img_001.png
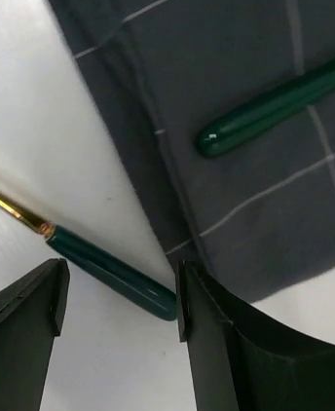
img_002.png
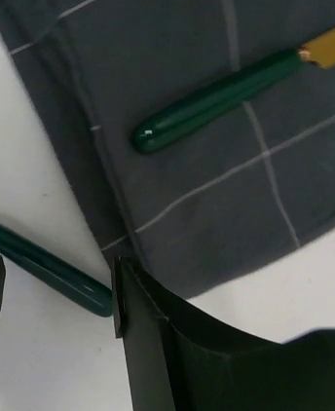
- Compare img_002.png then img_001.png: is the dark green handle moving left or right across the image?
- Right.
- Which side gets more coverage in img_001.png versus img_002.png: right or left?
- Left.
